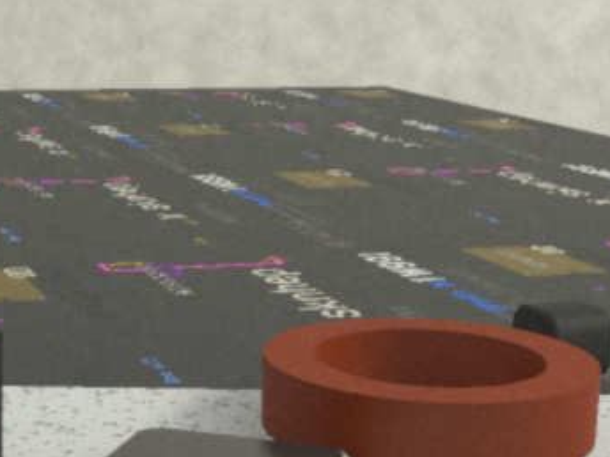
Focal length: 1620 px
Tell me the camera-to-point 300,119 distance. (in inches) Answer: 57.3 inches
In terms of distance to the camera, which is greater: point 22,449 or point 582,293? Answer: point 582,293
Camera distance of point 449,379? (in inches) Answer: 22.6 inches
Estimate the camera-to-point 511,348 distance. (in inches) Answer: 22.0 inches
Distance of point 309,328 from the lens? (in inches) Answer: 22.3 inches
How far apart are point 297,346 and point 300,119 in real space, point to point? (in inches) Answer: 36.4 inches
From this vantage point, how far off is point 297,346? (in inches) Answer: 21.3 inches
